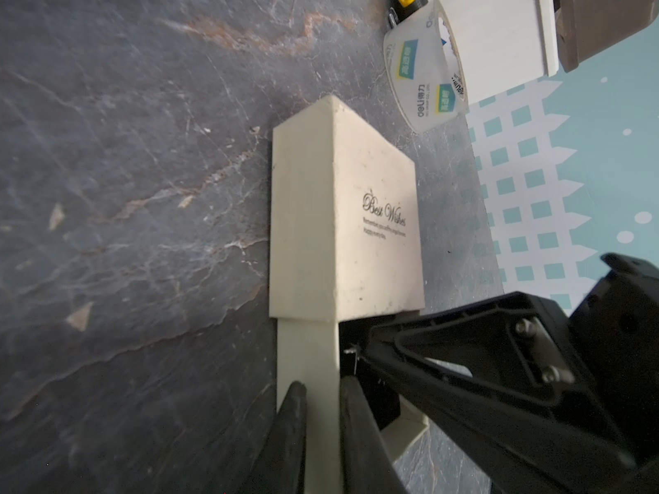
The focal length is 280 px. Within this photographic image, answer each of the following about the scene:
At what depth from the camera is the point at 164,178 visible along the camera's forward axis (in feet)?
0.290

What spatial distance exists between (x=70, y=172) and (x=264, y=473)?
0.277 feet

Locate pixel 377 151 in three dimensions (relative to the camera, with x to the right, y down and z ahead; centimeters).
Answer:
(2.3, -4.3, 13.3)

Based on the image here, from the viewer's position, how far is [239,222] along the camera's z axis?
0.109 metres

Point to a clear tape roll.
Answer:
(423,77)

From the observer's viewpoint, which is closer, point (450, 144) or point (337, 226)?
point (337, 226)

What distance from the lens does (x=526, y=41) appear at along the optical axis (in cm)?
33.6

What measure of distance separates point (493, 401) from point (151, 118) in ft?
0.479

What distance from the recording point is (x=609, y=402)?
0.096 m

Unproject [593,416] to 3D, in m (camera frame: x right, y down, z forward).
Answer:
(0.084, 0.051, 0.092)

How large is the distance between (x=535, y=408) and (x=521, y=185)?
607 millimetres

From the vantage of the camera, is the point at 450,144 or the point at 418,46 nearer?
the point at 418,46

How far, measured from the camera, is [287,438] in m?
0.069

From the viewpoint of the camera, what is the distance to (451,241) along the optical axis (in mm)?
342

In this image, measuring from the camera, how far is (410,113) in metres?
0.274

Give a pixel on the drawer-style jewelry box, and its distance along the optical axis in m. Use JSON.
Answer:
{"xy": [368, 222], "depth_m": 0.119}

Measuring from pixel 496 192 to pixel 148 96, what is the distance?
26.39 inches

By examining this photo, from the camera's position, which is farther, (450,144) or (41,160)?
(450,144)

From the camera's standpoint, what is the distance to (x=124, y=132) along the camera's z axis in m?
0.081
